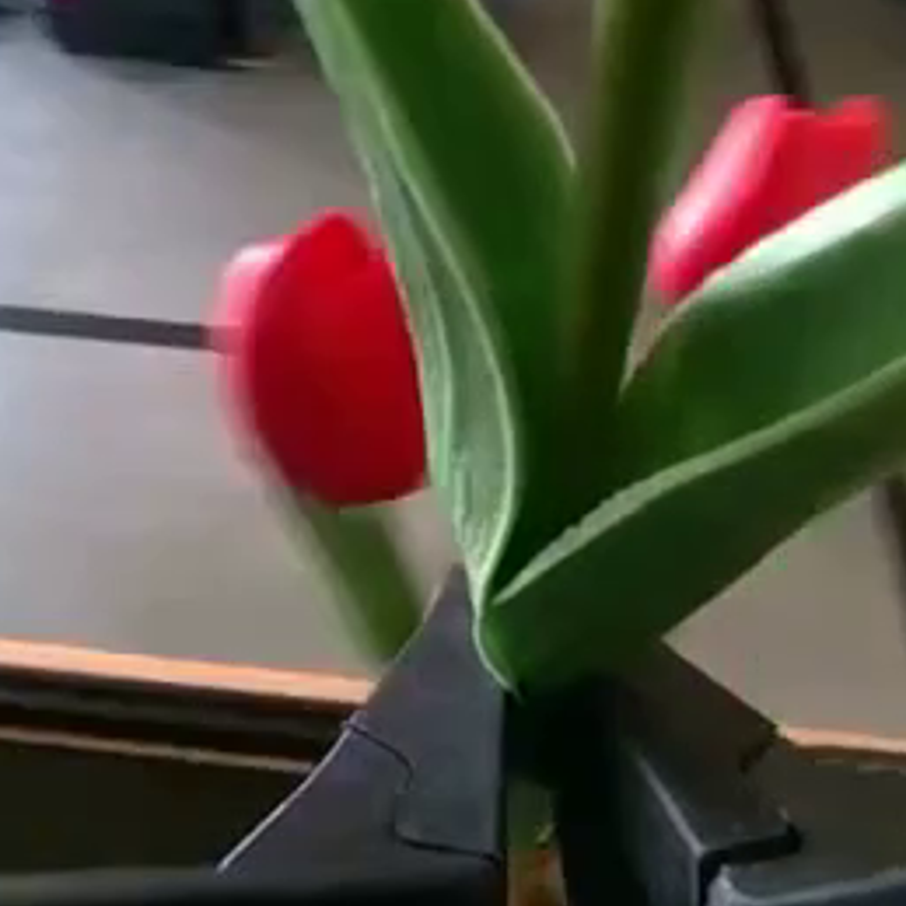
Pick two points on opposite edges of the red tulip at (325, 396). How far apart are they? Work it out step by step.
Real size ≈ 4.4 cm
Edges: (286, 237), (352, 502)
Size in pixels = √((352 - 286)² + (502 - 237)²) = 273 px
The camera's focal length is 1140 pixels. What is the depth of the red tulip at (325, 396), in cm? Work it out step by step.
Depth = focal length × real size / size in pixels = 1140 × 4.4 / 273 = 18.4 cm
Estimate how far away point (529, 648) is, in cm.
8.6
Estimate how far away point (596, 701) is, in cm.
8.3
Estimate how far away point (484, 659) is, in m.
0.088
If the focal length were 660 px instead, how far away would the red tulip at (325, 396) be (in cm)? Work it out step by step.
Depth = focal length × real size / size in pixels = 660 × 4.4 / 273 = 10.6 cm
